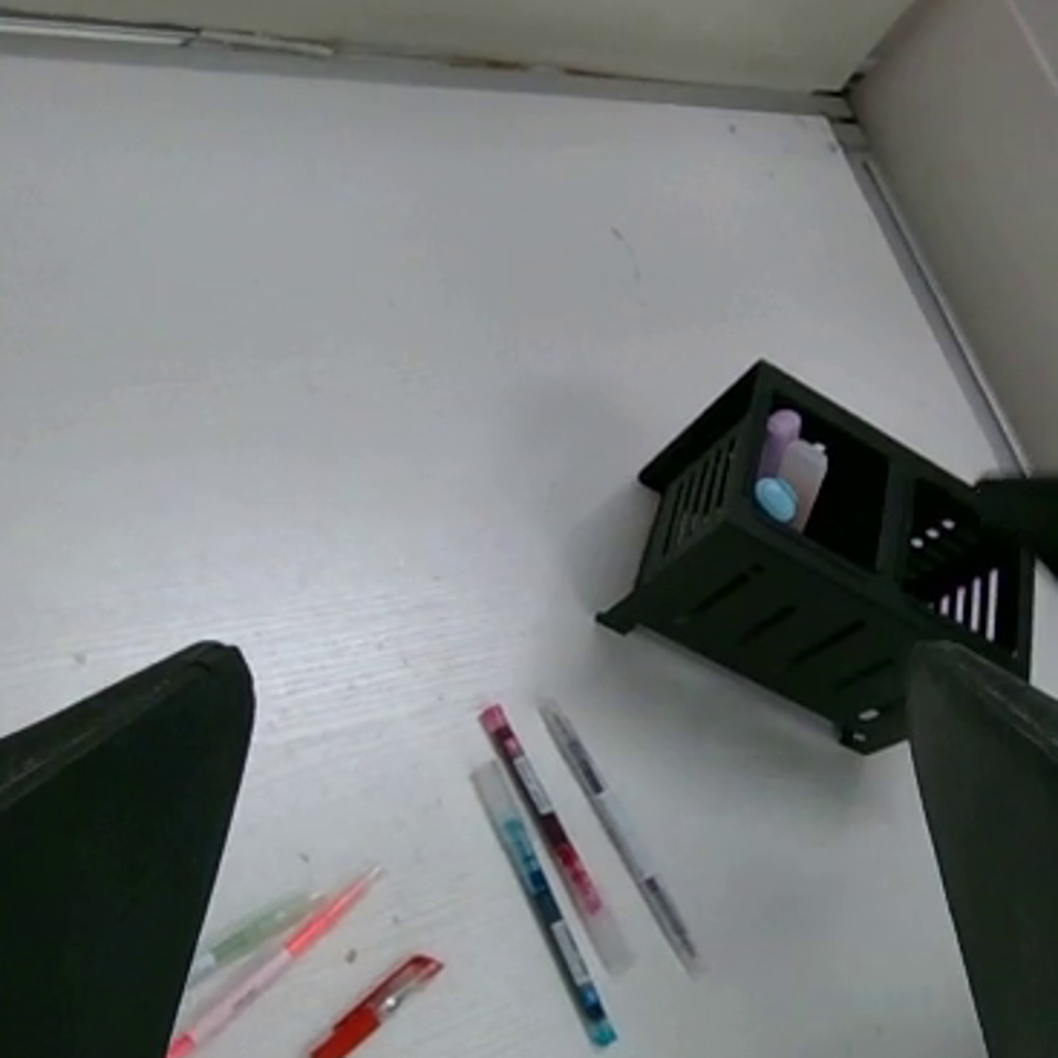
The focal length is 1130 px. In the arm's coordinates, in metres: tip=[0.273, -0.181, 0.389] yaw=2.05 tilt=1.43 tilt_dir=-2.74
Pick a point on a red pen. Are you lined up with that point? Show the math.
Red pen: at (416, 972)
Spot straight below the gripper: (160, 1005)
Gap right in the image ≈ 0.102 m
Gap up in the image ≈ 0.018 m
Image right, in the arm's axes = (cos(yaw), sin(yaw)) = (cos(2.05), sin(2.05)) = (-0.461, 0.887)
Image up, in the arm's axes = (-sin(yaw), cos(yaw)) = (-0.887, -0.461)
Move = gap right × image right + gap up × image up = 0.102 × (-0.461, 0.887) + 0.018 × (-0.887, -0.461) = (-0.063, 0.082) m
Goal = tip + move = (0.273, -0.181) + (-0.063, 0.082) = (0.210, -0.099) m
Distance to move = √((-0.063)² + 0.082²) = 0.103 m
Lined up (within 0.02 m)? 0.103 ≥ 0.02, so no
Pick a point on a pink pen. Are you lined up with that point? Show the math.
Pink pen: at (312, 929)
Spot straight below the gripper: (160, 1005)
Gap right in the image ≈ 0.056 m
Gap up in the image ≈ 0.033 m
Image right, in the arm's axes = (cos(yaw), sin(yaw)) = (cos(2.05), sin(2.05)) = (-0.461, 0.887)
Image up, in the arm's axes = (-sin(yaw), cos(yaw)) = (-0.887, -0.461)
Move = gap right × image right + gap up × image up = 0.056 × (-0.461, 0.887) + 0.033 × (-0.887, -0.461) = (-0.055, 0.034) m
Goal = tip + move = (0.273, -0.181) + (-0.055, 0.034) = (0.218, -0.147) m
Distance to move = √((-0.055)² + 0.034²) = 0.065 m
Lined up (within 0.02 m)? 0.065 ≥ 0.02, so no
